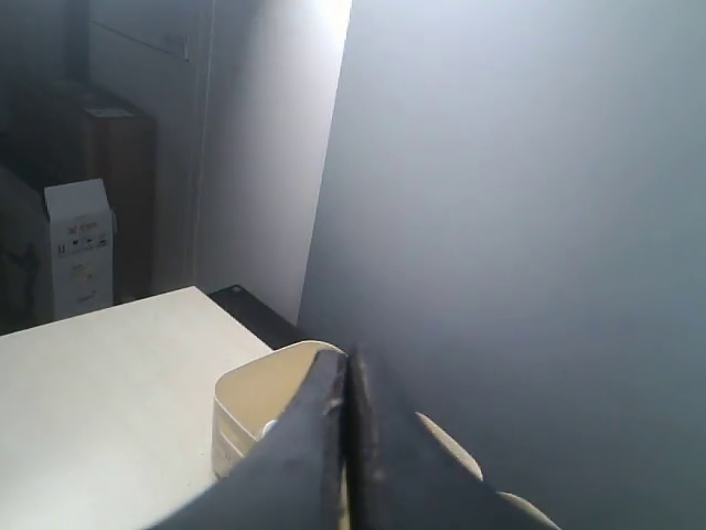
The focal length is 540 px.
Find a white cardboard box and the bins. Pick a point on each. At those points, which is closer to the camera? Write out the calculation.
White cardboard box: at (77, 248), depth ≈ 195.9 cm
Bins: at (248, 387), depth ≈ 89.0 cm
Comparison: 89.0 < 195.9
Closer: bins
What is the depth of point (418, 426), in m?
0.09
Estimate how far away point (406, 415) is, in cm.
8.8
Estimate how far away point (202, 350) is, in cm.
109.5
